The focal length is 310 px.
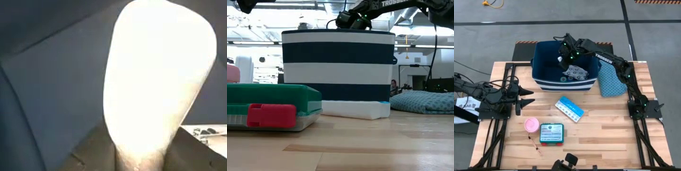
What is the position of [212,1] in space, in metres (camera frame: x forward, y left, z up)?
(0.246, -0.078, 0.067)

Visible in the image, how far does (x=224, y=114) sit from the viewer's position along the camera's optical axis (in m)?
0.275

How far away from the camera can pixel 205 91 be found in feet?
0.922

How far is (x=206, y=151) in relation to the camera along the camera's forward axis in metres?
0.078

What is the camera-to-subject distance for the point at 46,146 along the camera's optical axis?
0.301 metres

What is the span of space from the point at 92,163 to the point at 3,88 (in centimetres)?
25.9

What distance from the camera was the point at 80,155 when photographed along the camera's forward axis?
0.074 metres

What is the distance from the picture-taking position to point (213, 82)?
0.281 meters

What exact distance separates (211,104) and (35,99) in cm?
16.9

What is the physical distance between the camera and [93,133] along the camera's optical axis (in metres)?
0.089

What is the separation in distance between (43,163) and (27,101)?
0.210 ft

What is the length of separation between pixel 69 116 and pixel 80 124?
14 millimetres

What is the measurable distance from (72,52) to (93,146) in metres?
0.241

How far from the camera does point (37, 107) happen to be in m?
0.309

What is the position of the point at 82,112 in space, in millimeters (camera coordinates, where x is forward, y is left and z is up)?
(300, 30, -26)

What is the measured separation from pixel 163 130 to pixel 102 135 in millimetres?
17

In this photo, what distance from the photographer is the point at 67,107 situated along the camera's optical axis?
30.4cm

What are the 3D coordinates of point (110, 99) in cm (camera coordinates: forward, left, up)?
(8.7, 0.1, -0.4)
